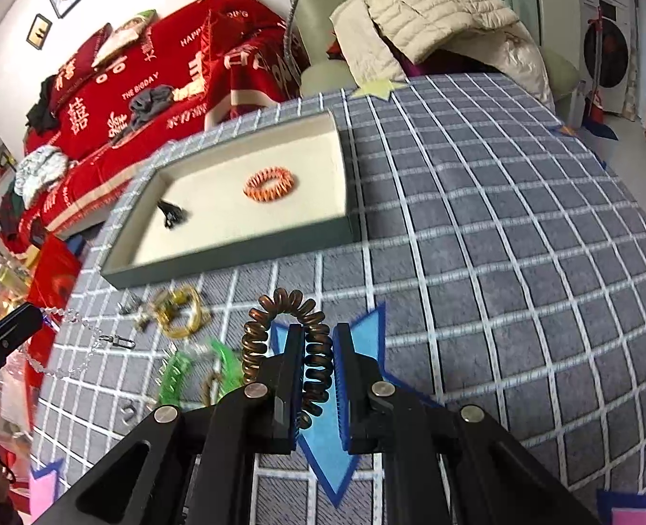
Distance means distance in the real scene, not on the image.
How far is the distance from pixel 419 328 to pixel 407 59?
65.6 centimetres

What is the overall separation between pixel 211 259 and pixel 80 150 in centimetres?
222.9

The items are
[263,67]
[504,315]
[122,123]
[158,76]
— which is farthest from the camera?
[122,123]

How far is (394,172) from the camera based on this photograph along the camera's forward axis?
11.44 inches

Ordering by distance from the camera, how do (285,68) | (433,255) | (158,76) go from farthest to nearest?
(158,76) > (285,68) > (433,255)

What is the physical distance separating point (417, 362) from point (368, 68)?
69.9 cm

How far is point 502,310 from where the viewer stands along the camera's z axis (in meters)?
0.176

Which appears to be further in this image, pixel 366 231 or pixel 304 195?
pixel 304 195

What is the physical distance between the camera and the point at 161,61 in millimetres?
1206

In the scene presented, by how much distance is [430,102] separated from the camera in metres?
0.373

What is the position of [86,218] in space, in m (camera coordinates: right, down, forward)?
(-1.456, -0.269, 1.366)

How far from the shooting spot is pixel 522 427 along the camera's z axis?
12.7 centimetres

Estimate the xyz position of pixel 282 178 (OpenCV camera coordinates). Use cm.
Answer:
(-4.4, -9.2, 31.4)

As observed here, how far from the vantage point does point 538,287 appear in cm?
17.6

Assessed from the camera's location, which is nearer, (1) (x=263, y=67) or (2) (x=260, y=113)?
(2) (x=260, y=113)

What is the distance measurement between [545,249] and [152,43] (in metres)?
1.963

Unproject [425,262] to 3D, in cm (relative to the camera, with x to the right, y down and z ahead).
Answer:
(7.9, 0.0, 21.8)

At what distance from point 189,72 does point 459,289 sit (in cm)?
169.4

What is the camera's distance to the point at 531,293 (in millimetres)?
176

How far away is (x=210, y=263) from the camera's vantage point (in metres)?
0.260

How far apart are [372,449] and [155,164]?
0.614 meters

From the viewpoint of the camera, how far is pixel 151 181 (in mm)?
387

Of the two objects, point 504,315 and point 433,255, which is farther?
point 433,255
